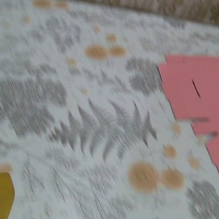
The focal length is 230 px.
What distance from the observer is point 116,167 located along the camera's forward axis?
0.999ft

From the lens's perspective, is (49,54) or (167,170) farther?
(49,54)

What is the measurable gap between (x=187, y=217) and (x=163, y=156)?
0.08 meters

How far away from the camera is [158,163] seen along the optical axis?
31.6cm

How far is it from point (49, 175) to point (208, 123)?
10.13 inches

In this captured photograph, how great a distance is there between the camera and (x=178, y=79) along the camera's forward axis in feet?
1.35

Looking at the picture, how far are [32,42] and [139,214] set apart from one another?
334 millimetres

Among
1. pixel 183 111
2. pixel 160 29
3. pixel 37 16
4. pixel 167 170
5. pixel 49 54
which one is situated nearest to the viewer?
pixel 167 170

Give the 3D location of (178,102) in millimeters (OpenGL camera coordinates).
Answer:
(118, 12, -381)

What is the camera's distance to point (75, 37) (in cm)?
43.6

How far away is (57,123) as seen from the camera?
1.075ft

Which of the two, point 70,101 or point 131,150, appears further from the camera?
point 70,101

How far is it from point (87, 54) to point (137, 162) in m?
0.22

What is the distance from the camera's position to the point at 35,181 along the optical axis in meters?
0.28

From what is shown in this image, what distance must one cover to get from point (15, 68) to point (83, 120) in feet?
0.48

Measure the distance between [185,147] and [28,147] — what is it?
0.22 metres

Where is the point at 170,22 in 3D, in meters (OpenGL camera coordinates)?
(0.142, 0.203, -0.512)

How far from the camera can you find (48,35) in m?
0.43

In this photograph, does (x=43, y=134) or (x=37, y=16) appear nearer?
(x=43, y=134)

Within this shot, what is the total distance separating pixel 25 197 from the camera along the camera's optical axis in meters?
0.27

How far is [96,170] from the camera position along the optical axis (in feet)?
0.98

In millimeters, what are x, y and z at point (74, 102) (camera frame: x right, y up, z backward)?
(-54, 12, -352)

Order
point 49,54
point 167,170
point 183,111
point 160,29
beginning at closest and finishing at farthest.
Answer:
point 167,170, point 183,111, point 49,54, point 160,29
